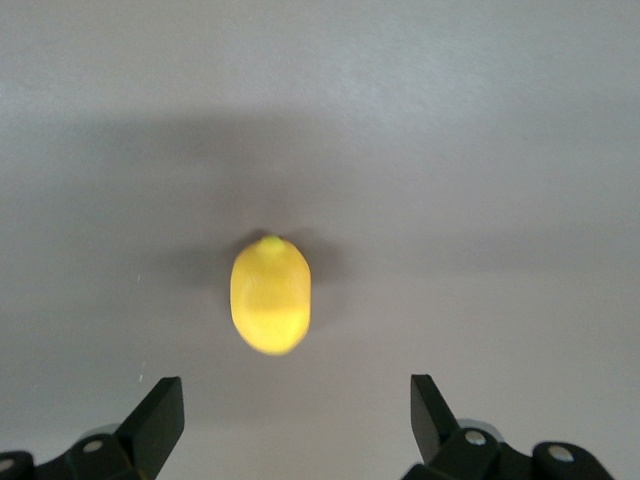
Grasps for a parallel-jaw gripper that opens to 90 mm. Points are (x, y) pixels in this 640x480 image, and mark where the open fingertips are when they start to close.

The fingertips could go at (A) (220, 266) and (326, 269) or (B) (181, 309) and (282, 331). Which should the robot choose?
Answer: A

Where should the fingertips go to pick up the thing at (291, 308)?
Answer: [[222, 292], [325, 293]]

